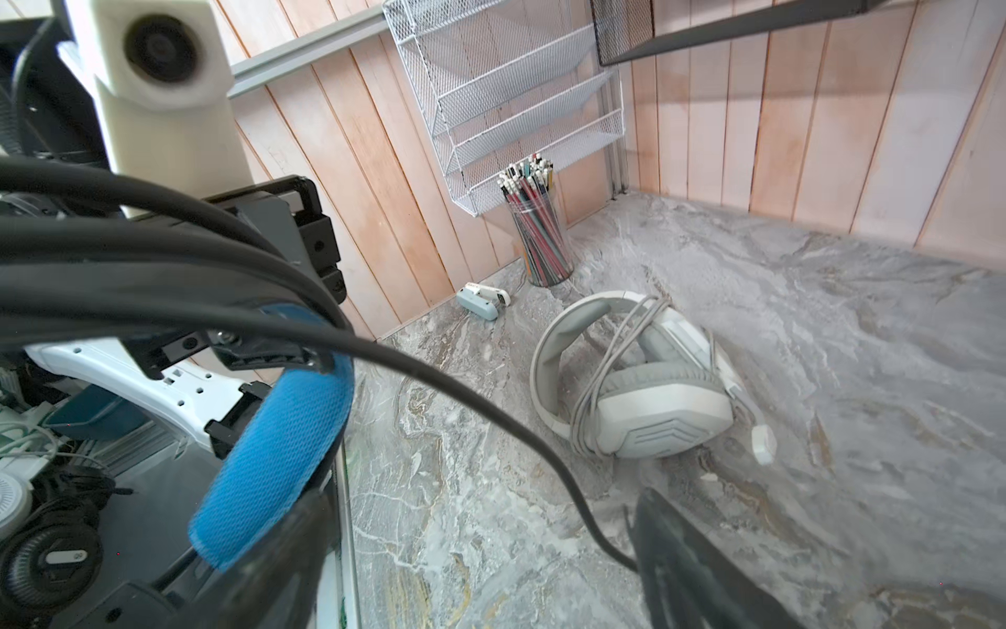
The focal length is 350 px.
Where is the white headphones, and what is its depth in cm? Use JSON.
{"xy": [655, 407], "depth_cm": 27.0}
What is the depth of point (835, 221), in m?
0.50
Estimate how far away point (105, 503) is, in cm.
57.3
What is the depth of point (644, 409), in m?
0.27
